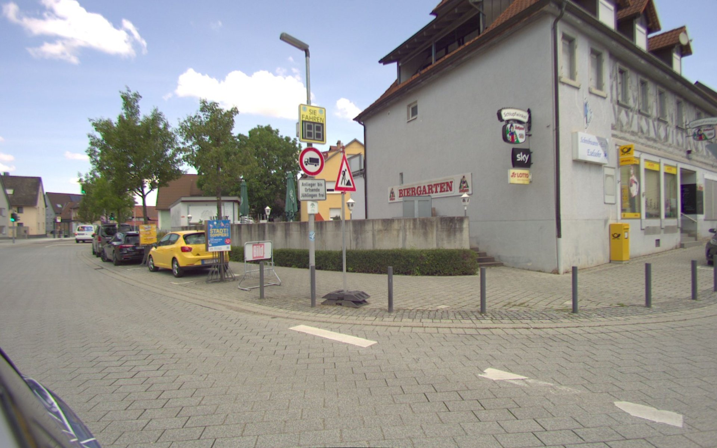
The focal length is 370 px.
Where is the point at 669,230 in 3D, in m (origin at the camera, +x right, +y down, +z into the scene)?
(13.25, 0.34, 15.61)

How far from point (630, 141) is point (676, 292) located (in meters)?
8.16

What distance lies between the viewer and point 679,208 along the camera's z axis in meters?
16.3

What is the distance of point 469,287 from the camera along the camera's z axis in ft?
28.1

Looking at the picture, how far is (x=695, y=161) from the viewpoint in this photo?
58.4 ft

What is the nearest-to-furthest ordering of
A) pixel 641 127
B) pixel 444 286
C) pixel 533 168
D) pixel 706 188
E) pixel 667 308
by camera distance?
pixel 667 308
pixel 444 286
pixel 533 168
pixel 641 127
pixel 706 188

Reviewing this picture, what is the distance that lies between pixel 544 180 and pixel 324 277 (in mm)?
6943

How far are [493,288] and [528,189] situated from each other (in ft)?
13.9

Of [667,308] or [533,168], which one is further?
[533,168]

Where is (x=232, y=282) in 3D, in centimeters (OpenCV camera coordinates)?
(-341, 165, 1051)

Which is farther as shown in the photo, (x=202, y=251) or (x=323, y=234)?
(x=323, y=234)

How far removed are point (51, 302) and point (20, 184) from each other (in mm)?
75048

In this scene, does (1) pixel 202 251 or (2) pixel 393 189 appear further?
(2) pixel 393 189

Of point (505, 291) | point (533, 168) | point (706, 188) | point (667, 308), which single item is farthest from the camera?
point (706, 188)

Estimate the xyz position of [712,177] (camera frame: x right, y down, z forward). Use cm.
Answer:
(1845, -227, 1913)

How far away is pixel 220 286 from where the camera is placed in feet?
32.3

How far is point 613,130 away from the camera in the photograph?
12857 millimetres

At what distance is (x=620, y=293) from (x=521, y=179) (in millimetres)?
4206

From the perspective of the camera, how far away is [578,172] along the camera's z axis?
11.2m

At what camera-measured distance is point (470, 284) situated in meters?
8.94

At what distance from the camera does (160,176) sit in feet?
48.9

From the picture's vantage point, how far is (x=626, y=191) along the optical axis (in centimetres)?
1331

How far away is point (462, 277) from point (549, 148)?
4371mm
